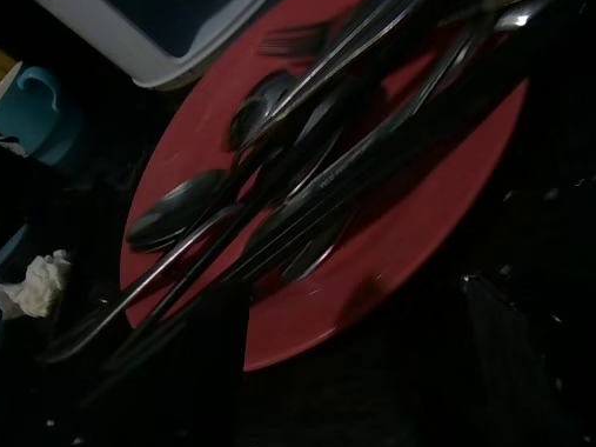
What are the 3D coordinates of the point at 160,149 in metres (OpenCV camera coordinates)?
(-0.086, -0.046, 0.302)

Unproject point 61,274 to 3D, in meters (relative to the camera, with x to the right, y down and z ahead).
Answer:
(-0.171, 0.037, 0.350)

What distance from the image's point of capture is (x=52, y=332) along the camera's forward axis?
32.9 centimetres

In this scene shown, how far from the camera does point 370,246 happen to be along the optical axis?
16.0 centimetres

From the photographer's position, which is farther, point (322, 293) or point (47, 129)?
point (47, 129)

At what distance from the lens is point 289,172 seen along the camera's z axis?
0.662ft

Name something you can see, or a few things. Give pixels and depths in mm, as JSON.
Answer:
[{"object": "red plate", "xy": [400, 227], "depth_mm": 153}]

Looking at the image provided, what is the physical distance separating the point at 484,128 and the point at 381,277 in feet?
0.179

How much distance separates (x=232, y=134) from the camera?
273 mm

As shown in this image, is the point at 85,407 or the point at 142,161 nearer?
the point at 85,407

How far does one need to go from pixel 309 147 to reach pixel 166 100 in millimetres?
246

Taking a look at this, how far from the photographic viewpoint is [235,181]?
22.5 centimetres

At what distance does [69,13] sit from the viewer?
35.4 cm

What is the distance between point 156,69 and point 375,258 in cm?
29.9

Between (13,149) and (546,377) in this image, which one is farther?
(13,149)

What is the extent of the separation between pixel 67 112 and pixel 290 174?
0.402 meters

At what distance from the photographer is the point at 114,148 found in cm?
42.4

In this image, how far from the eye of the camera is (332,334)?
138 mm
